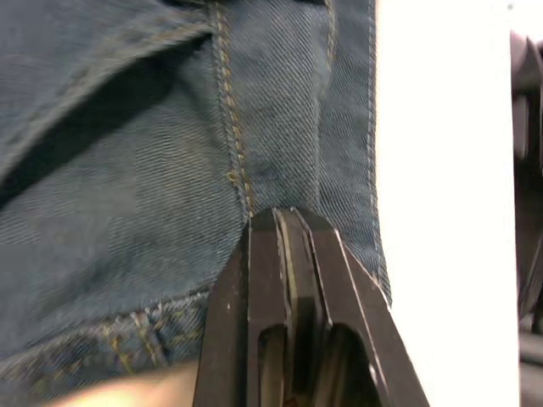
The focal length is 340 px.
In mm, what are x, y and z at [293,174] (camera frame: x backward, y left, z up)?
(-96, -6, 8)

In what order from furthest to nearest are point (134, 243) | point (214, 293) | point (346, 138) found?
1. point (346, 138)
2. point (134, 243)
3. point (214, 293)

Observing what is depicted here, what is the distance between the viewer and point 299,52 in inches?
3.99

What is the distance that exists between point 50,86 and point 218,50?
0.049 metres

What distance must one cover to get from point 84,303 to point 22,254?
22 mm

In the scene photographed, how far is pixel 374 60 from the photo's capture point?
130 mm

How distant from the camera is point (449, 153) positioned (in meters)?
0.130

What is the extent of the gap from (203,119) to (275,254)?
5.2 centimetres

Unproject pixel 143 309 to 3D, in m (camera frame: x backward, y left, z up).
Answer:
(-0.084, 0.032, -0.027)

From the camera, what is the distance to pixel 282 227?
0.249 feet

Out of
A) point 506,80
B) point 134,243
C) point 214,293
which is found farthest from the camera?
point 506,80

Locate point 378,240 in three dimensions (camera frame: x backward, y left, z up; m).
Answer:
(-0.106, -0.034, -0.012)

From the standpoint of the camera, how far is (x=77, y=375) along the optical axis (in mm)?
80

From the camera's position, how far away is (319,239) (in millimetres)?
70

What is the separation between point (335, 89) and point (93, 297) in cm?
9.8

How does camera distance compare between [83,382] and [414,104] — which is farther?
[414,104]

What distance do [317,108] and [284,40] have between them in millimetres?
23

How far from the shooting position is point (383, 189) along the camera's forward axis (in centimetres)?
12.2

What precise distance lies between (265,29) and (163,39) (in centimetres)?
3.0

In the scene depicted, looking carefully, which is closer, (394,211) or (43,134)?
(43,134)

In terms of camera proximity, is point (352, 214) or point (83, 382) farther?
point (352, 214)

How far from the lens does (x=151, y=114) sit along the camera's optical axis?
101 mm

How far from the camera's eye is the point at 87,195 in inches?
3.69
